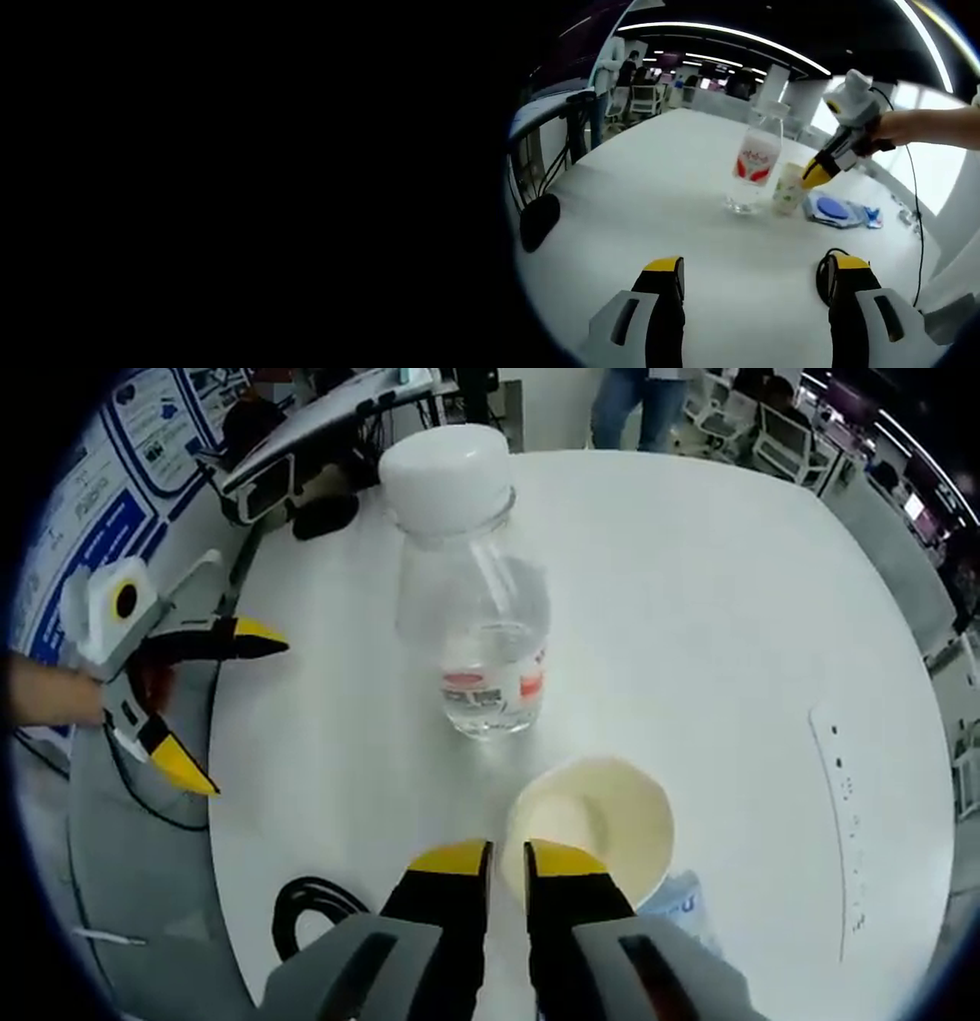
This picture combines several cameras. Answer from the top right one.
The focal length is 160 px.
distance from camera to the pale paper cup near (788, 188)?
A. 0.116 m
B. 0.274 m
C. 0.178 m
B. 0.274 m
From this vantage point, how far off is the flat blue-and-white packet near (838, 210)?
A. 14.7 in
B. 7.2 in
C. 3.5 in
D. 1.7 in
A. 14.7 in
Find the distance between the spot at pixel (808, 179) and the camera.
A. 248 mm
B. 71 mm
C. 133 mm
A. 248 mm
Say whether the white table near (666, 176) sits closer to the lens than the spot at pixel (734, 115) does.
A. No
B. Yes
B. Yes
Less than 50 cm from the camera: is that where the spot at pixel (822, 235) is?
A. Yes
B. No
A. Yes
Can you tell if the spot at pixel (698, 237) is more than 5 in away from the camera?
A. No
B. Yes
B. Yes
